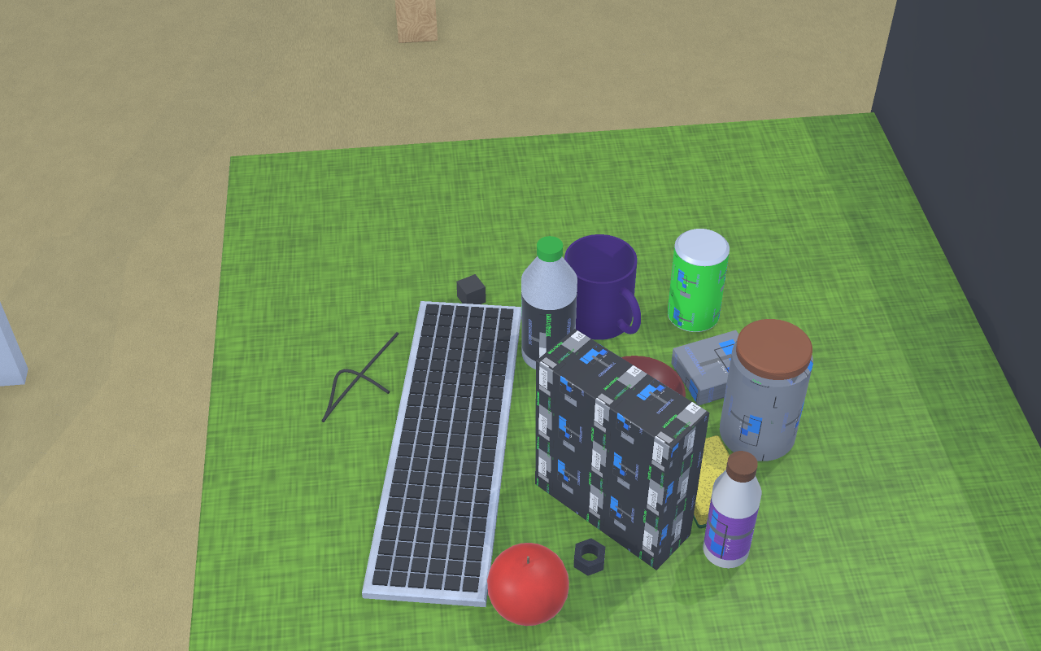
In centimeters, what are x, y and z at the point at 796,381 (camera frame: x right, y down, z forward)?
(29.6, 6.0, 137.2)

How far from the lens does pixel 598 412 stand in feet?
4.171

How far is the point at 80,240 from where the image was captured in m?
3.005

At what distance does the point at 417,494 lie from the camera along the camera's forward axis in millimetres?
1416

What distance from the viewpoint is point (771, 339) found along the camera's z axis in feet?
4.559

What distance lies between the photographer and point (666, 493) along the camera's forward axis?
1.268 m

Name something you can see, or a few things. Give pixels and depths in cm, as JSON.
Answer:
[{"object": "can", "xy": [698, 279], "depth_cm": 154.1}, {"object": "mug", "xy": [606, 299], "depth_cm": 155.3}]

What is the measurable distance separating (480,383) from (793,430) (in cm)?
37.0

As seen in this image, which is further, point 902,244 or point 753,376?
point 902,244

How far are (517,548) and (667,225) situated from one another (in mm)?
614

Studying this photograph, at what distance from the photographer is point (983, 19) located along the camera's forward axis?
153.9 centimetres

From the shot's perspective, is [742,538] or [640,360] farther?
[640,360]

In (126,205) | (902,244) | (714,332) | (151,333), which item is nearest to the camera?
(714,332)

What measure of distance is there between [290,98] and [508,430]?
83.04 inches

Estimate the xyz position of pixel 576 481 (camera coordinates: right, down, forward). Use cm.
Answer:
(6.0, 16.8, 137.7)

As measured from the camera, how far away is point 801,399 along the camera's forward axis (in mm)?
1405

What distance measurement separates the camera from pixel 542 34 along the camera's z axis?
359.8 centimetres

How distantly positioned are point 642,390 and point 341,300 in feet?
1.742
